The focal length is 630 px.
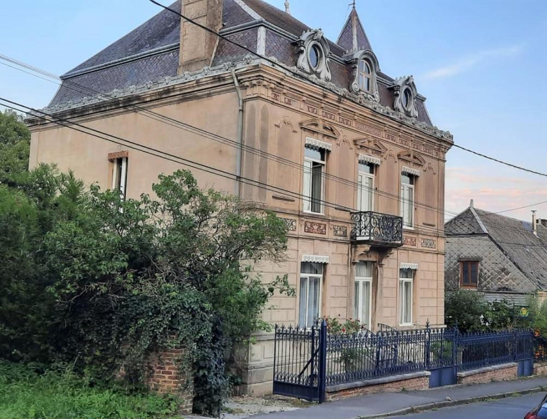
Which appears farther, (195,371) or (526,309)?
(526,309)

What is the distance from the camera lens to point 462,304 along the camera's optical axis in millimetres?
28969

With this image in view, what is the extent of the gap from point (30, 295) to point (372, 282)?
12.0 m

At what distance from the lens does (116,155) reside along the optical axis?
21.1 metres

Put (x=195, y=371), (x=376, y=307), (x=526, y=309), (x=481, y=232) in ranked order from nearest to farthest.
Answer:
(x=195, y=371) → (x=376, y=307) → (x=526, y=309) → (x=481, y=232)

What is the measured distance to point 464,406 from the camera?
54.6 ft

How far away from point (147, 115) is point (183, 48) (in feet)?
7.94

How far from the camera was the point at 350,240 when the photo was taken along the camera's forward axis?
808 inches

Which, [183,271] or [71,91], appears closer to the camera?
[183,271]

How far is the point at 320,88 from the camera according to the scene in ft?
63.3

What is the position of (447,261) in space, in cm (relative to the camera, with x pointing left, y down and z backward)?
(-1019, 302, -3694)

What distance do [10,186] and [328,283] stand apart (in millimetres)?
9643

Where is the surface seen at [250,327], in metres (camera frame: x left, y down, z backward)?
(0.55, 2.78, -14.87)

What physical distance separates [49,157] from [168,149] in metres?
6.34

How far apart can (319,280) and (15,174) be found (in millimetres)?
9541

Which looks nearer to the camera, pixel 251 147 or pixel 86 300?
pixel 86 300

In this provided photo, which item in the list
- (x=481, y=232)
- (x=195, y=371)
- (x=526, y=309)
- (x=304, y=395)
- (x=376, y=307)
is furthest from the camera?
(x=481, y=232)

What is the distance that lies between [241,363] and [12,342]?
5728 mm

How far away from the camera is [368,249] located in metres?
20.5

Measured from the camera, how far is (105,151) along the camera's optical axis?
2144 centimetres

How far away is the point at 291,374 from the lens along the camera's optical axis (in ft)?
51.2

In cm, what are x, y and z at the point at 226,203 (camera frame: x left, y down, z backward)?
(110, -15, -1489)

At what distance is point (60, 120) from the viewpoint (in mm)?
20500
